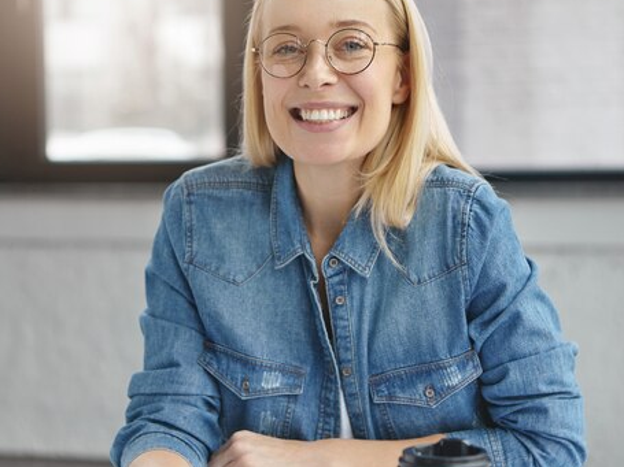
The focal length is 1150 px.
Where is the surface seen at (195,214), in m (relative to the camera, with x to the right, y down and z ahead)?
(-0.17, -0.03, 1.64)

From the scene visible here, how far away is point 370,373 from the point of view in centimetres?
156

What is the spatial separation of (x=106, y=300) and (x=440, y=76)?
130 cm

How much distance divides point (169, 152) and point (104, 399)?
0.84m

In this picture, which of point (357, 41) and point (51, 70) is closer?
point (357, 41)

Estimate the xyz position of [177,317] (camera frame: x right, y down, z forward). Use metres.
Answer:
(-0.19, 0.12, 1.61)

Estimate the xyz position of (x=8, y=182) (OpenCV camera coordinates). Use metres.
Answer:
(-1.01, -0.17, 3.84)

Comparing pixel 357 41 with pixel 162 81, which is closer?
pixel 357 41

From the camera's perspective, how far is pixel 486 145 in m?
3.55

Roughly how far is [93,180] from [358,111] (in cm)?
238

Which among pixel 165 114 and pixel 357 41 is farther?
pixel 165 114

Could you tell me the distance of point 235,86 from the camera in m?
3.70

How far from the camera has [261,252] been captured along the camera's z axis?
5.28ft

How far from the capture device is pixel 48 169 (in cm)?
382

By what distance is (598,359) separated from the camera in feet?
11.3

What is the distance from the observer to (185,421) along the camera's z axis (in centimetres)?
153

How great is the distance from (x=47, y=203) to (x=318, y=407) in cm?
241

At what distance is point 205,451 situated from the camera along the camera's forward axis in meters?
1.53

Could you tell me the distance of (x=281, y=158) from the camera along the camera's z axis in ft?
5.48

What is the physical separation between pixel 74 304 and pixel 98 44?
34.4 inches

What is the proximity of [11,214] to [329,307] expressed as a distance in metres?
2.50
